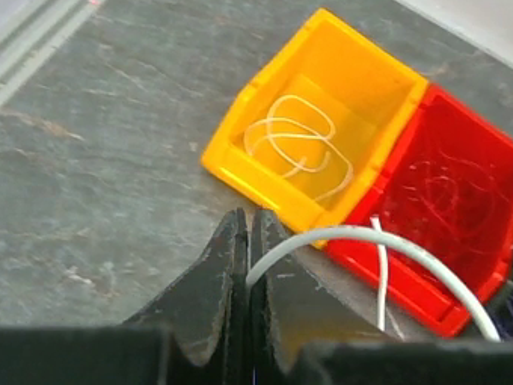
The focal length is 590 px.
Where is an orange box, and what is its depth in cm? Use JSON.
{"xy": [331, 74], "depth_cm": 56.2}
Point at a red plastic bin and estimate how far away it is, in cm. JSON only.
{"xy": [454, 186], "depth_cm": 52.6}
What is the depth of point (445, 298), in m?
0.447
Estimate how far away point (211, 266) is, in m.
0.106
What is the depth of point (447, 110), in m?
0.519
